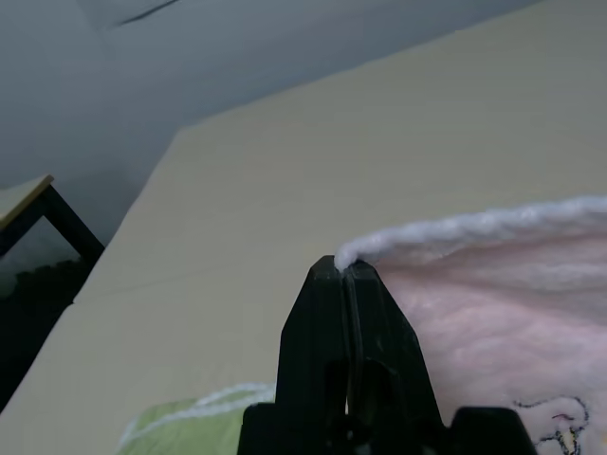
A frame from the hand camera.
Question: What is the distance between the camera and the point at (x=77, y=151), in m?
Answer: 1.264 metres

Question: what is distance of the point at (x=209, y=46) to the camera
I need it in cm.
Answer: 98.9 centimetres

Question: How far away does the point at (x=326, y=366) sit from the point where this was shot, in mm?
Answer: 75 millimetres

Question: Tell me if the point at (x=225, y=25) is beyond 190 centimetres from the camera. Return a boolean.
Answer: false

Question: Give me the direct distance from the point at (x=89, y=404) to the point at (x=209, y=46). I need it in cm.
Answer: 92.8 centimetres

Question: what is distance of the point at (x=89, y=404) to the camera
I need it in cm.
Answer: 33.0 centimetres

